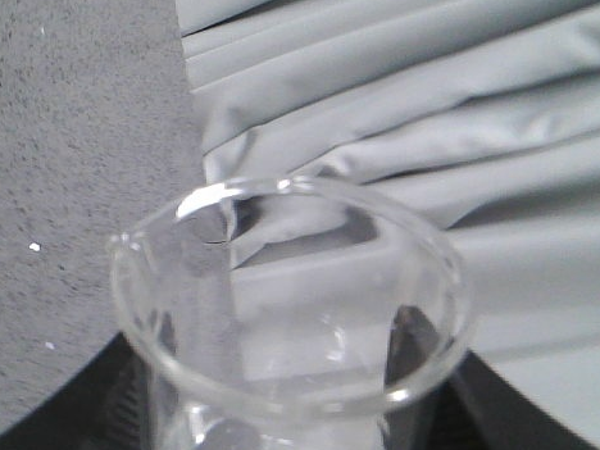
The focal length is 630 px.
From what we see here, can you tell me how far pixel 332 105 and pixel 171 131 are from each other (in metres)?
0.145

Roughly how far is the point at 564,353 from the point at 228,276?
18.94 inches

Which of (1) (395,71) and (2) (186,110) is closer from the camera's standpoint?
(1) (395,71)

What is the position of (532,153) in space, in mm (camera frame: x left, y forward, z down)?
(-177, 481, -55)

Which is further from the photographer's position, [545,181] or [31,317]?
[545,181]

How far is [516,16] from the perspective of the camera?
0.488 m

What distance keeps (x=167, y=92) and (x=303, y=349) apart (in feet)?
1.579

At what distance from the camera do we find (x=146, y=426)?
0.101 meters

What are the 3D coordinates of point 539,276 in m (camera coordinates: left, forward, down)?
(-0.186, 0.499, 0.039)

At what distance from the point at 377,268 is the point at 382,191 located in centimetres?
41.4

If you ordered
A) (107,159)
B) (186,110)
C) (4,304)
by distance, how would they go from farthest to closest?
(186,110), (107,159), (4,304)

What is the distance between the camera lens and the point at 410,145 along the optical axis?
504mm

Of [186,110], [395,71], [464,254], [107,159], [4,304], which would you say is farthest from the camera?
[186,110]

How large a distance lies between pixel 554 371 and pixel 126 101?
0.410 metres

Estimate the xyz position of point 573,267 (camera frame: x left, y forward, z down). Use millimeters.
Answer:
(-209, 490, 32)

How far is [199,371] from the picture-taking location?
104 millimetres

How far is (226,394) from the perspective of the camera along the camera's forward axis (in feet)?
0.204

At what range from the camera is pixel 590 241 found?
479 mm

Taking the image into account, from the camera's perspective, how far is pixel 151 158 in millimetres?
514

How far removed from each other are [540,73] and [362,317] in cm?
42.9

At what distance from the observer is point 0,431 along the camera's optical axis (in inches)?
13.16

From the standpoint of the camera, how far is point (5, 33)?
1.262ft

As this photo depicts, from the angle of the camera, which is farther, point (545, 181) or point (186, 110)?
point (186, 110)
